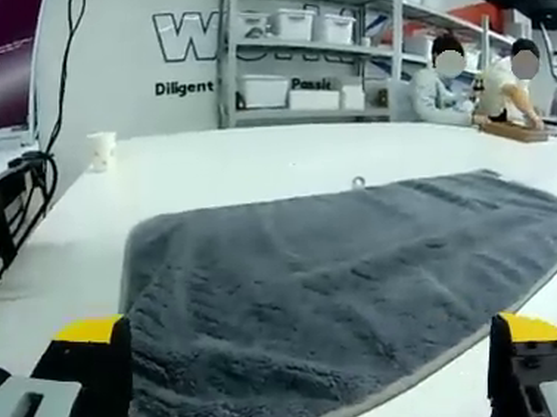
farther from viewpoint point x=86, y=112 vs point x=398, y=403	Point x=86, y=112
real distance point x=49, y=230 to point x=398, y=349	449 mm
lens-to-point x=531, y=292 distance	223 mm
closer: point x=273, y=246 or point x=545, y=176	Point x=273, y=246
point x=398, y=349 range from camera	190 mm
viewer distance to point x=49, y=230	360 mm
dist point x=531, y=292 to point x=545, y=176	581 mm
